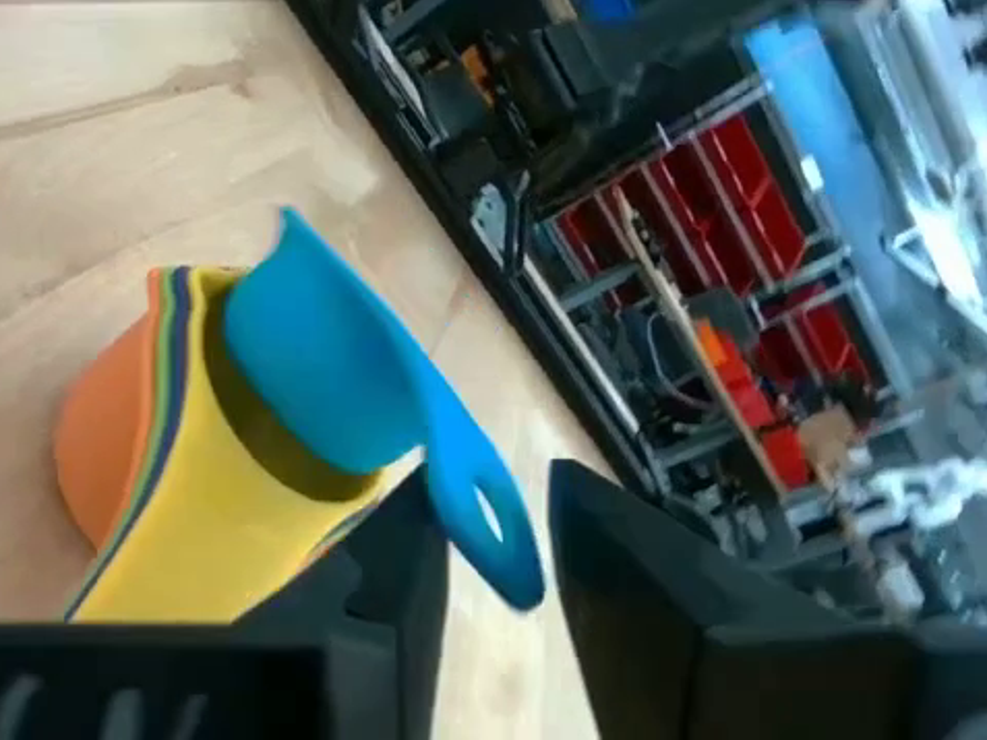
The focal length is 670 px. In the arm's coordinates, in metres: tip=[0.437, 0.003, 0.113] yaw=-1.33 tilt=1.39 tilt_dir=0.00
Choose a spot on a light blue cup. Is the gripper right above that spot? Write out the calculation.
Light blue cup: pixel (342, 375)
Where the gripper would land: (66, 695)
Error right in the picture ≈ -0.015 m (measured parallel to the ground, though from here the point appears right of the landing spot)
Error up in the picture ≈ 0.032 m
Picture right, in the arm's axes = (cos(yaw), sin(yaw)) = (cos(-1.33), sin(-1.33)) = (0.238, -0.971)
Picture up, in the arm's axes = (-sin(yaw), cos(yaw)) = (0.971, 0.238)
Move = error right × picture right + error up × picture up = -0.015 × (0.238, -0.971) + 0.032 × (0.971, 0.238) = (0.028, 0.022) m
Target = tip + move = (0.437, 0.003) + (0.028, 0.022) = (0.465, 0.025) m
Length of the move = √(0.028² + 0.022²) = 0.036 m
Lined up (within 0.02 m)? 0.036 ≥ 0.02, so no
